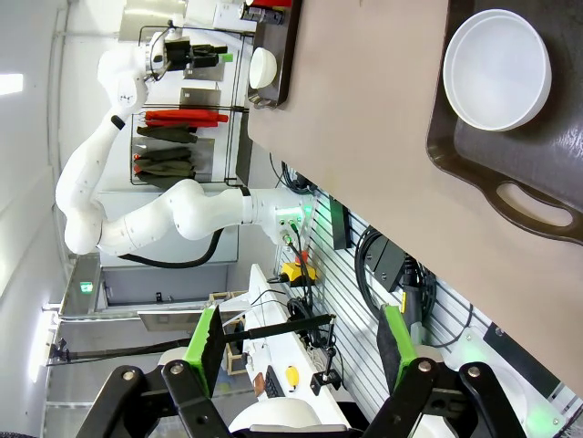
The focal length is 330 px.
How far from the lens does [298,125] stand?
0.718m

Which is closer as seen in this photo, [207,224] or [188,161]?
[207,224]

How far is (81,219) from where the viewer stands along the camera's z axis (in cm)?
74.1

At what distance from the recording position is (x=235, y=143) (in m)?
4.030

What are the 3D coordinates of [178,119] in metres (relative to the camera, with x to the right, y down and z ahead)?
(-1.387, -1.260, 3.578)

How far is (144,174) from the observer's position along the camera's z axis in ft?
12.276

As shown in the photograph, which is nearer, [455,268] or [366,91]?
[455,268]

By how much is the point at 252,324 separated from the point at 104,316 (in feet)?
10.340

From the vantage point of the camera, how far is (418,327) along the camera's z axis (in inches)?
21.71

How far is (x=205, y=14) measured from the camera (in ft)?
10.553

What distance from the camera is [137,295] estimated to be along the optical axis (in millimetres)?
4427

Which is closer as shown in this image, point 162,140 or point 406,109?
point 406,109

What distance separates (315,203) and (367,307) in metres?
0.348

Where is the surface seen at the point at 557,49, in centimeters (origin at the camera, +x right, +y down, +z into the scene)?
(23.4, -15.9, 19.8)

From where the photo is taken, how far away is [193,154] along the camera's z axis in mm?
3948

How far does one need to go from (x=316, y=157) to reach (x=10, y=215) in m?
3.536

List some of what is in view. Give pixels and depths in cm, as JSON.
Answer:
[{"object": "bowl", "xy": [496, 69], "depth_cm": 25.8}]

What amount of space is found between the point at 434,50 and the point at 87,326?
4.193 meters
